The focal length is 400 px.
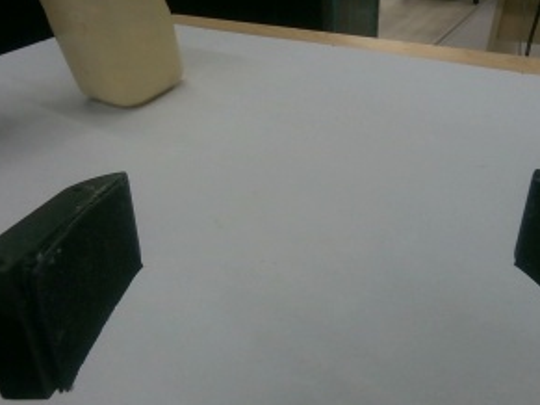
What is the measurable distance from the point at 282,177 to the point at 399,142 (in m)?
0.093

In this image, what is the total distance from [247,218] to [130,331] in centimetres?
8.9

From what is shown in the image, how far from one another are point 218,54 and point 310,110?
0.618 feet

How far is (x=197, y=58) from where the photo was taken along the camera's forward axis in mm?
478

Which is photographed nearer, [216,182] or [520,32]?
[216,182]

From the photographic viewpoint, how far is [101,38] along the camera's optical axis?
33.7cm

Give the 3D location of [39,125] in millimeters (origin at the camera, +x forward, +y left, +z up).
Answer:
(382, 209, 70)

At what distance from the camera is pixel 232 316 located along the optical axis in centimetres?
19.4

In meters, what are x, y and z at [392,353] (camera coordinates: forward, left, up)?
(0.167, -0.052, -0.064)

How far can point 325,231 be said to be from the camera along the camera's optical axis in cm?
23.0

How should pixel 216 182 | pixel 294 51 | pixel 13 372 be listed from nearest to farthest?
1. pixel 13 372
2. pixel 216 182
3. pixel 294 51

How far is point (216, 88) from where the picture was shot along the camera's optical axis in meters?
0.406

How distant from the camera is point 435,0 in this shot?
3093 millimetres

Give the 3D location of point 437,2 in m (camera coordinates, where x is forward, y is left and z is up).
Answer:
(3.058, -1.314, 1.571)

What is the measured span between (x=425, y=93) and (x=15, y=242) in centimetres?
34.9

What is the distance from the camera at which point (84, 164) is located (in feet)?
1.045

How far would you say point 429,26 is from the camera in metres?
2.619

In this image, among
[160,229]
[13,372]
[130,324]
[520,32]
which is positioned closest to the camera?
[13,372]

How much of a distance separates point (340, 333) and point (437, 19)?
10.207ft

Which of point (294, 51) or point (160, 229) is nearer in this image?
point (160, 229)

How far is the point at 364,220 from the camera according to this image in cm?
23.3

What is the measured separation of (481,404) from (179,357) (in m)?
0.124
